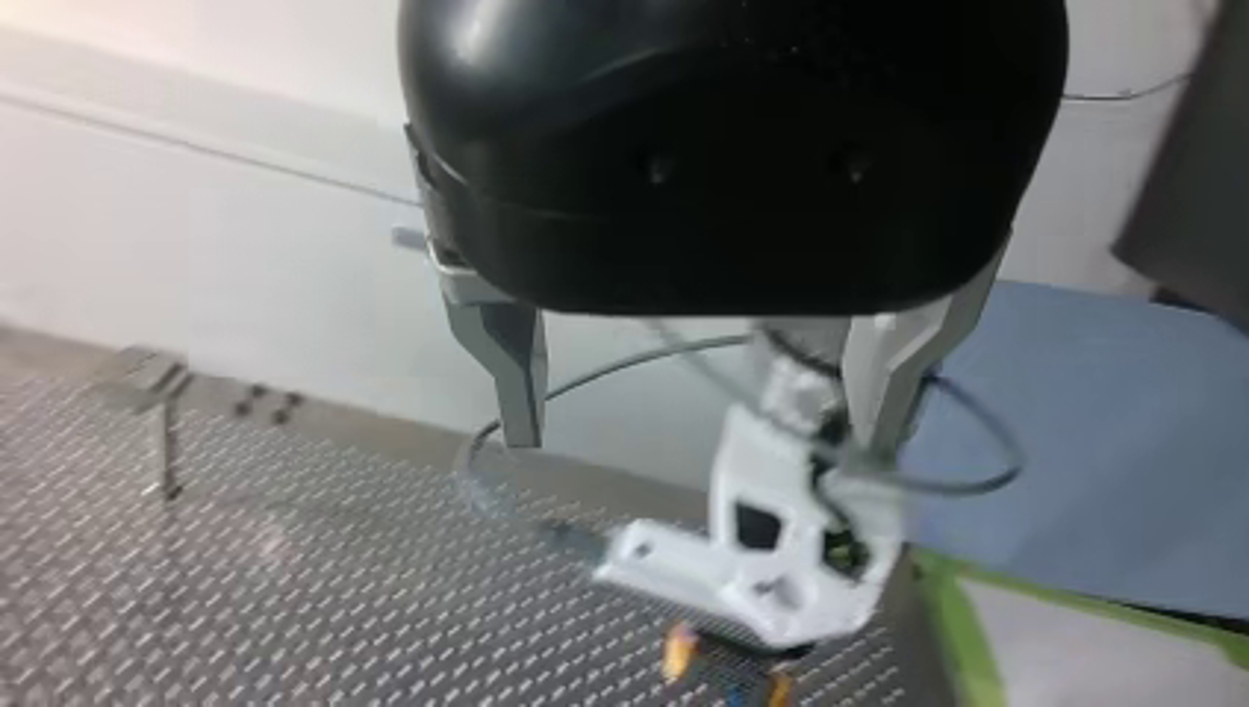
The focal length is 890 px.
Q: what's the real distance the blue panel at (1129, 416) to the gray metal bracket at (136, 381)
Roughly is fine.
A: 37 inches
